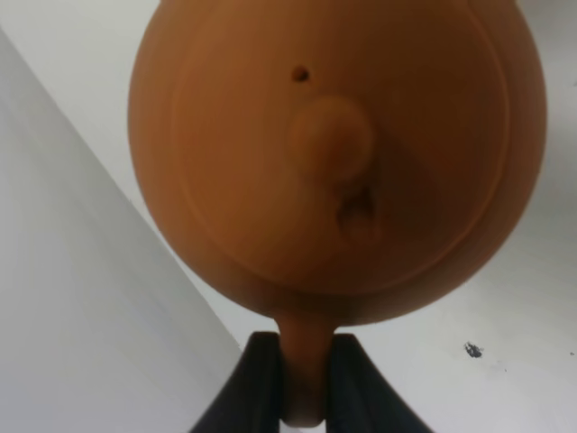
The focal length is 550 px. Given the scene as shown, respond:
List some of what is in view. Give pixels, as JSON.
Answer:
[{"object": "brown teapot", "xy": [334, 153]}]

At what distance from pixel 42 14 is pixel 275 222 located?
320 mm

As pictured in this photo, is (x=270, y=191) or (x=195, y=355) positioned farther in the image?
(x=195, y=355)

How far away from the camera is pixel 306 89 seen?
0.290ft

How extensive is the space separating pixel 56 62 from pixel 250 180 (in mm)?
325

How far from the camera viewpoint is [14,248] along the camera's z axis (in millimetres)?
369

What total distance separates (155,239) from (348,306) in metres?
0.338

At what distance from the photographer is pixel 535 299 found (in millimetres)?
208

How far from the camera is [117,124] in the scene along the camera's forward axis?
1.160ft

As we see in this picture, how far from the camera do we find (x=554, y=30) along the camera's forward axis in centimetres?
15.7

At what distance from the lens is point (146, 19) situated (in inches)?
10.90

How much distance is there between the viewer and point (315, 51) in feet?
0.286

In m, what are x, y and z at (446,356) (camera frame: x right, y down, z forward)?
(0.072, 0.064, 0.258)

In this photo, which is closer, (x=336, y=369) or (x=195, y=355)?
(x=336, y=369)

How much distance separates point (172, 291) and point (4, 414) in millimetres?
133

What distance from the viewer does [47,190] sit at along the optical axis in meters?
0.386

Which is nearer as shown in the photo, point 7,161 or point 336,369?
point 336,369

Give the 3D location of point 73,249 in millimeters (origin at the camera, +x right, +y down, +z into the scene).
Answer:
(-155, 20, 389)
